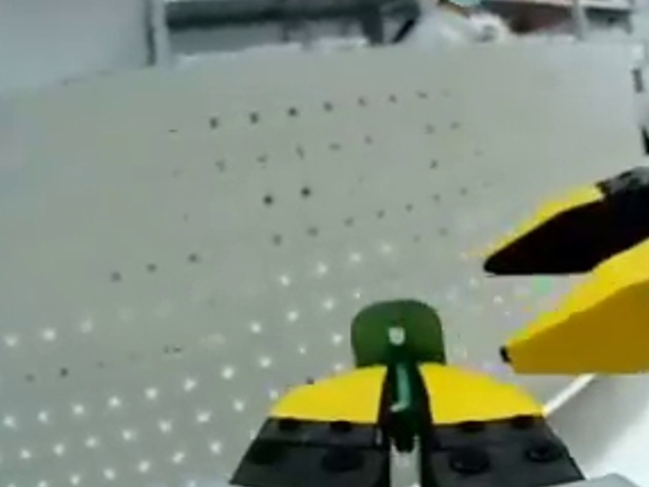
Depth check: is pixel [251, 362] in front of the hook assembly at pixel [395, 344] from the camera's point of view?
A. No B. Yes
A.
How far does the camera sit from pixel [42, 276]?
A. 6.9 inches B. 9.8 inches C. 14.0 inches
B.
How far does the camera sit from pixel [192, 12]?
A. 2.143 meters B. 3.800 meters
A.
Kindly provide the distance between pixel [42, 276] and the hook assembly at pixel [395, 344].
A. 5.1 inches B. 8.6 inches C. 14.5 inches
B.
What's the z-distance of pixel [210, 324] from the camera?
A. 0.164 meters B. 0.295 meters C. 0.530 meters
B.
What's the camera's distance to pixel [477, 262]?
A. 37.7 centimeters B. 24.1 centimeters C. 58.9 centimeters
A.
